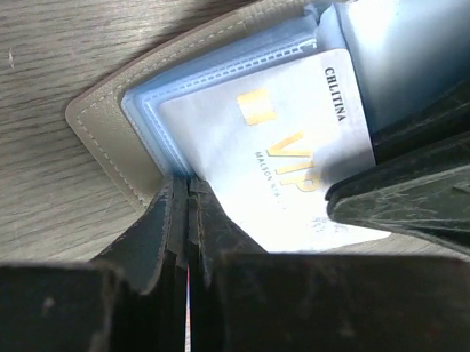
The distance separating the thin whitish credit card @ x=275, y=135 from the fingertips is 3.8 centimeters.
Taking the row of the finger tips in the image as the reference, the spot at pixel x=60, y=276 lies below it.
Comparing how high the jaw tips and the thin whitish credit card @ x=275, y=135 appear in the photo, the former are lower.
